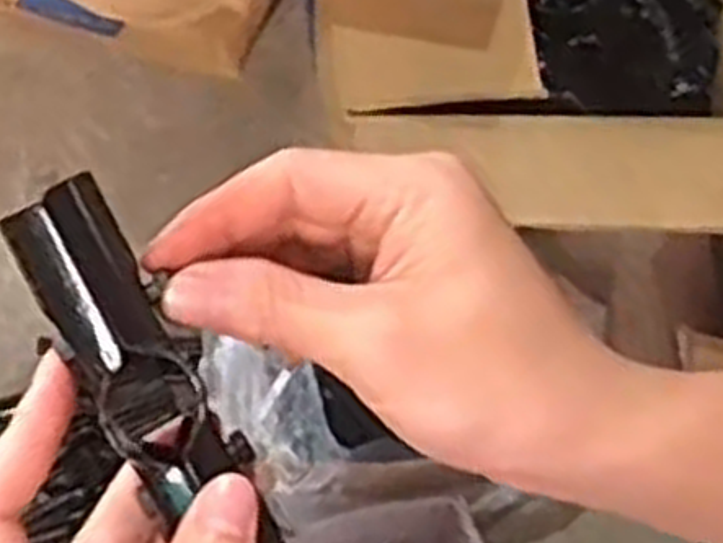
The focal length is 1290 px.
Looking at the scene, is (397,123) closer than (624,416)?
No

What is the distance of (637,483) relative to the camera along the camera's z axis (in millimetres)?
361

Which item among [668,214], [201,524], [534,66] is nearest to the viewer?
[201,524]

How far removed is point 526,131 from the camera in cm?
83.8

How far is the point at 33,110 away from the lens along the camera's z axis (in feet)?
3.343

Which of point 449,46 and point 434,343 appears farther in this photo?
point 449,46

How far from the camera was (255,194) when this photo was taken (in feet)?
1.201

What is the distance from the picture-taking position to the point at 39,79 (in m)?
1.044

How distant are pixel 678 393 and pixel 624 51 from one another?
608 millimetres

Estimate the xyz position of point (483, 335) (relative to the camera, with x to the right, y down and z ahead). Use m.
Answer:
(0.033, 0.017, 0.353)

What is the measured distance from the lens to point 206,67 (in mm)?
1031

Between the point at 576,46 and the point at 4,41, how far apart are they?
46.7cm

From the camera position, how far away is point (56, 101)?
1026 mm

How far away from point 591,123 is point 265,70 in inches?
13.31

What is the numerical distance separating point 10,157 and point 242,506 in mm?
701

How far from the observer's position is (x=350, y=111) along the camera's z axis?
2.839 feet

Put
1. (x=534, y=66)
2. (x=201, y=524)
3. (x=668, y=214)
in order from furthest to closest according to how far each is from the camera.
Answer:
1. (x=534, y=66)
2. (x=668, y=214)
3. (x=201, y=524)

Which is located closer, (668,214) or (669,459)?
(669,459)

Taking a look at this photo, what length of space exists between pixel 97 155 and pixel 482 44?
31.8 centimetres

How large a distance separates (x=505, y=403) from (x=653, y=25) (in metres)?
0.645

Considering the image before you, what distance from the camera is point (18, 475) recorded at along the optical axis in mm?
341

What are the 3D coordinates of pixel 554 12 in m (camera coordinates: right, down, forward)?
(0.136, -0.184, 0.924)

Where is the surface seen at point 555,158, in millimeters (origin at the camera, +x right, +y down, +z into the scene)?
(122, -71, 822)
